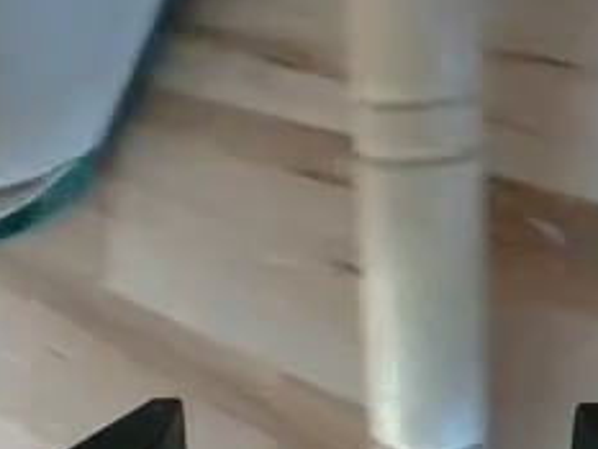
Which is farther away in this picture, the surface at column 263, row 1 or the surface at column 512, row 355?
The surface at column 263, row 1
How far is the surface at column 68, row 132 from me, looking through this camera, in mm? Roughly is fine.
149 millimetres
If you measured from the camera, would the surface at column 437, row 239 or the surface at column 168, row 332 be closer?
The surface at column 437, row 239
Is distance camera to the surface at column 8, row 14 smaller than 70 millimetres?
No
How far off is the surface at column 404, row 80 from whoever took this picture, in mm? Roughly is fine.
118 millimetres
